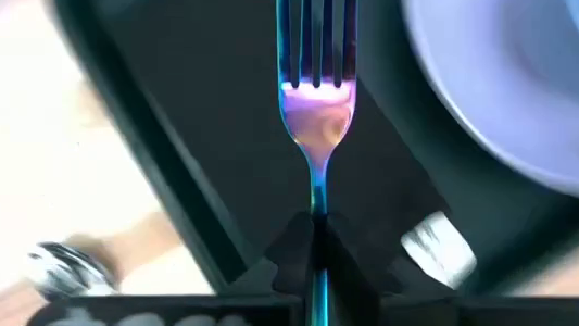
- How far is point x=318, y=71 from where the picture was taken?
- Point x=318, y=71 sits about 11.1 cm away.
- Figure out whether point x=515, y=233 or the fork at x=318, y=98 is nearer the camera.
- Pretty sure it's the fork at x=318, y=98.
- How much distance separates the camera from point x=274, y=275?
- I'd estimate 6.6 cm.
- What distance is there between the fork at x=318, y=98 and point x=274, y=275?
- Around 6.2 cm, point to point.
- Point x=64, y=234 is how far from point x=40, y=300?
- About 4.5 cm apart.
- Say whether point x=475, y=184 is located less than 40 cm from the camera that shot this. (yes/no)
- yes
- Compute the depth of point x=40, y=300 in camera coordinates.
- The camera is 22.6 cm from point x=40, y=300.
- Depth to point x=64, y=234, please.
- Roughly 23.0 cm.
